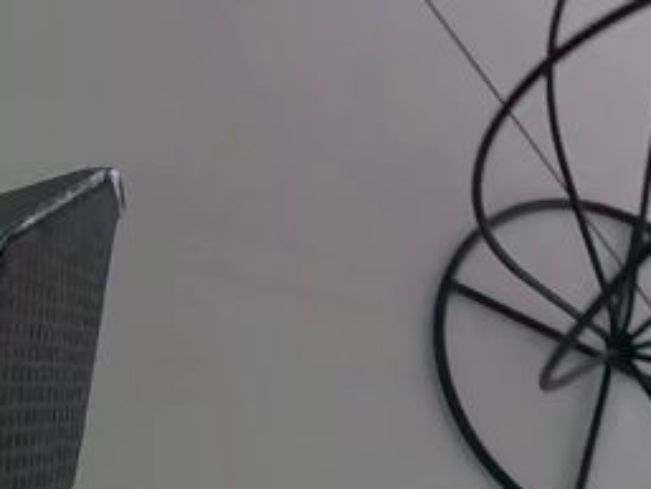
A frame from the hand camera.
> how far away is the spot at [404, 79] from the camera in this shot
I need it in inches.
14.2 in
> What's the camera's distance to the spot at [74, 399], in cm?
9.1 cm
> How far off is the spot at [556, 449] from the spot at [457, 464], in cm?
3.2 cm
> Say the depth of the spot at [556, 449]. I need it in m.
0.305 m
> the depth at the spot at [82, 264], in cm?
9.2 cm
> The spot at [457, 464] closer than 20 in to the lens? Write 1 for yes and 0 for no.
1
